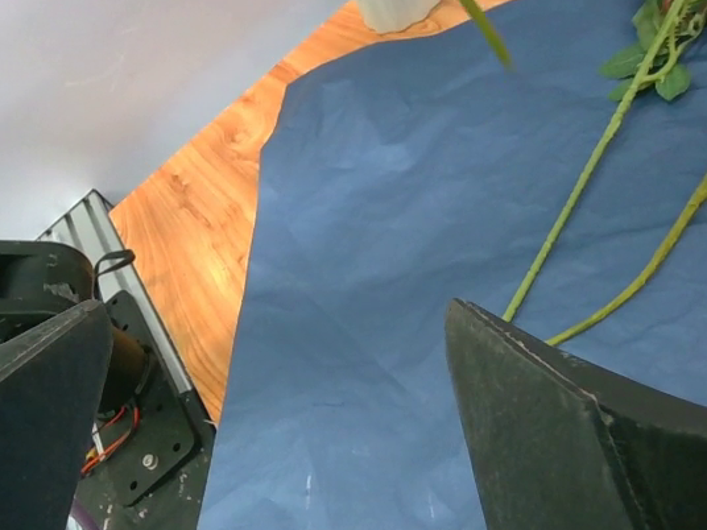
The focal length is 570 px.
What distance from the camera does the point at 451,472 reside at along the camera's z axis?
1.032ft

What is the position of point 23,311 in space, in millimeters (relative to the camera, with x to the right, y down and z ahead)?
(-200, 29, 320)

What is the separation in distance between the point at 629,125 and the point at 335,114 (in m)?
0.230

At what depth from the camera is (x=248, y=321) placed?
413 mm

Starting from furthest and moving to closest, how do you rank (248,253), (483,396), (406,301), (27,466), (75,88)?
1. (75,88)
2. (248,253)
3. (406,301)
4. (483,396)
5. (27,466)

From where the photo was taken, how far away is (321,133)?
19.63 inches

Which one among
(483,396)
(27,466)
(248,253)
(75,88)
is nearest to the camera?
(27,466)

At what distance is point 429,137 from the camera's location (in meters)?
0.454

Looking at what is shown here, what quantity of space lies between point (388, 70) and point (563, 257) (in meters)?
0.254

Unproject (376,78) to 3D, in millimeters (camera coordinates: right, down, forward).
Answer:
(20, -170, 515)

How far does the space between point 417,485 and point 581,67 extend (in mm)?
324

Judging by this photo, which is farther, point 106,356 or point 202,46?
point 202,46

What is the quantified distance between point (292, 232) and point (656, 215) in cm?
24.7

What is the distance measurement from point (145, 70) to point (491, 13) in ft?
1.219

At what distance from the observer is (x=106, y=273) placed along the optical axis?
538 millimetres

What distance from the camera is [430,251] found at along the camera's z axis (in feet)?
1.317

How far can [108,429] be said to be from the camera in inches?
16.36

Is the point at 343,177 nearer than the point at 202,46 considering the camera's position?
Yes

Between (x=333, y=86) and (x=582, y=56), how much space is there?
20.5 cm

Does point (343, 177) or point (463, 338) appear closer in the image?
point (463, 338)

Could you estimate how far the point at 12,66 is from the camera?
21.19 inches

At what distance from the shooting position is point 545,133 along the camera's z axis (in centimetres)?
41.5

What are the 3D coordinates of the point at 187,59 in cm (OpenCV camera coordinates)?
(-19.3, -23.9, 63.2)
